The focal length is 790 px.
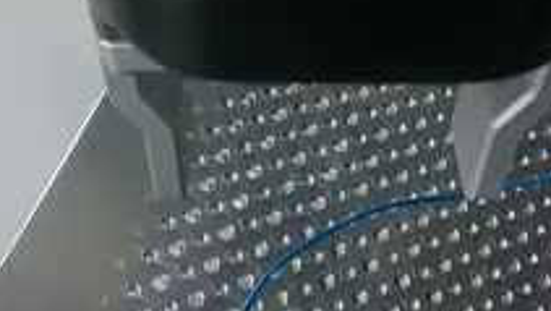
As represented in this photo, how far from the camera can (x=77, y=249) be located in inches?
15.59

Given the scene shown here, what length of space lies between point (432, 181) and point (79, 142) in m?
0.204

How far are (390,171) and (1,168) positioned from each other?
2.357 ft

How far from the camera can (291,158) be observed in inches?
17.84

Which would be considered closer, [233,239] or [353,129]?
[233,239]

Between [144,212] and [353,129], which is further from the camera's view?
[353,129]

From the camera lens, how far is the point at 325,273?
1.410 ft

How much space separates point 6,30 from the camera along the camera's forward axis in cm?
112.1

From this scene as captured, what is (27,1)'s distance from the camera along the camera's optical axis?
1.150 meters

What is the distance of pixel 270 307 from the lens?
413 millimetres

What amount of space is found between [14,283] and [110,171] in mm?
75

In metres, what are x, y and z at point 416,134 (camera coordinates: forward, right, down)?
(0.481, 0.085, -0.013)

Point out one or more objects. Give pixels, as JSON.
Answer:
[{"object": "cable", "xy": [317, 239]}]

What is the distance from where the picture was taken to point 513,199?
0.483 m

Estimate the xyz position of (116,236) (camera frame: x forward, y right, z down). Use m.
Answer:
(0.404, -0.081, 0.041)

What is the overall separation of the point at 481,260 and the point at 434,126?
85mm

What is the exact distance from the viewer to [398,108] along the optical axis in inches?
19.10

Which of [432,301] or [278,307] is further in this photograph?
[432,301]
